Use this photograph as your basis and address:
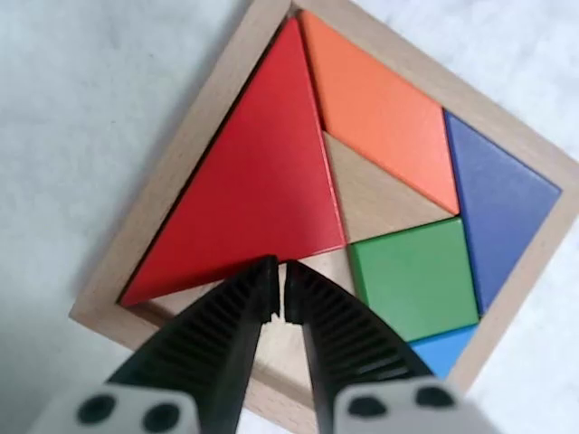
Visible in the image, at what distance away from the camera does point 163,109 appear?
0.403 ft

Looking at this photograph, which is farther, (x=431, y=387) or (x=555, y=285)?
(x=555, y=285)

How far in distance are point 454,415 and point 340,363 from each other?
2.3cm

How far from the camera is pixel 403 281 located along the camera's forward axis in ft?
0.416

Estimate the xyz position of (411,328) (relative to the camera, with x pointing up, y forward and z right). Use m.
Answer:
(-0.037, 0.129, 0.040)

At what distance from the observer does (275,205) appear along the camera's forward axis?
0.397ft

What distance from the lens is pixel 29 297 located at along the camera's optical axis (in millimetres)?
125

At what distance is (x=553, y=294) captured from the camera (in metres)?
0.140

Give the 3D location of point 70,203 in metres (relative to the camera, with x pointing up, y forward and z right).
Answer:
(0.002, 0.123, -0.064)

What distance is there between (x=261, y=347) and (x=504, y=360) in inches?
3.27

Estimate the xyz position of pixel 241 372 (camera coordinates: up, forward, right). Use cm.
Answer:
(-3.8, 9.7, -1.0)

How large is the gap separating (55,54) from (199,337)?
9.1cm

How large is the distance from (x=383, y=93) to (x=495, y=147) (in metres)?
0.039

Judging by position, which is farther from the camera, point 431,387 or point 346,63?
point 346,63

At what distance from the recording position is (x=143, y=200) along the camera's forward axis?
0.119 meters

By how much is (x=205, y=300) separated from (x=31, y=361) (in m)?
0.067

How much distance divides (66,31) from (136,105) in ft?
0.092

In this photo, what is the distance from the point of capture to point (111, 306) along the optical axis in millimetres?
121

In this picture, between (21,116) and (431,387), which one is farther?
(21,116)

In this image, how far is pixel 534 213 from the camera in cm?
12.9

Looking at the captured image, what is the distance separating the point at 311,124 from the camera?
0.391 feet
